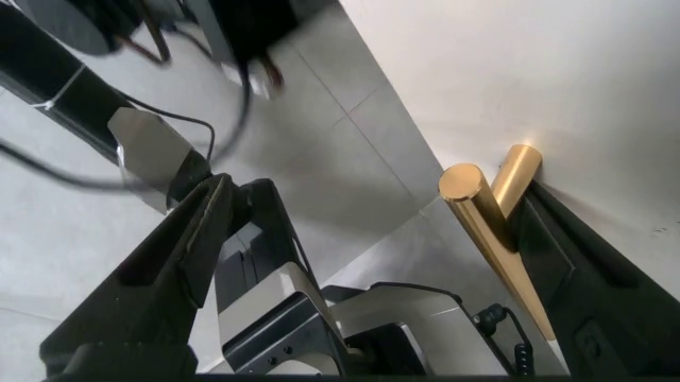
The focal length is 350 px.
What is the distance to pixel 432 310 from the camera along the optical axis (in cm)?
62.3

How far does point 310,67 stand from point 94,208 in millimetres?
482

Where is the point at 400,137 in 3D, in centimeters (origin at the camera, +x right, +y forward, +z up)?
(13.3, 76.0, 11.7)

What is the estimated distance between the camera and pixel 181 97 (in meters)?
0.57

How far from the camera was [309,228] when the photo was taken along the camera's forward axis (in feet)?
2.81

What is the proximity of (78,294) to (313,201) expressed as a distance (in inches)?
21.85

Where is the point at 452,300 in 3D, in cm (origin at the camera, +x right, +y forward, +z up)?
(20.3, 62.1, -19.8)

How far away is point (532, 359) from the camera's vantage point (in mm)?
558

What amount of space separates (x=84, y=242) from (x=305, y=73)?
0.55 metres

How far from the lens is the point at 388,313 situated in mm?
649

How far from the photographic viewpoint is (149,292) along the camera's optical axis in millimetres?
71

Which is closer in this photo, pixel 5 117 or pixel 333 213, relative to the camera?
pixel 5 117

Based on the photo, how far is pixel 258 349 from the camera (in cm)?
42.8

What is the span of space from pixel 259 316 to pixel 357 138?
422 millimetres

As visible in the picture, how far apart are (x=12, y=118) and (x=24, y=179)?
11.4cm

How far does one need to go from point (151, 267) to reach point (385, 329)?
0.62 meters

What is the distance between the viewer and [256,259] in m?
0.52

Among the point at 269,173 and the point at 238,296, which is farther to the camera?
the point at 269,173

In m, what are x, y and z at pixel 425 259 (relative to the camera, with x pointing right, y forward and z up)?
(0.212, 0.852, -0.169)

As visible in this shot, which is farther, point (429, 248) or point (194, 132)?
point (429, 248)

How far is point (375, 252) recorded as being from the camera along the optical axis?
3.136 feet
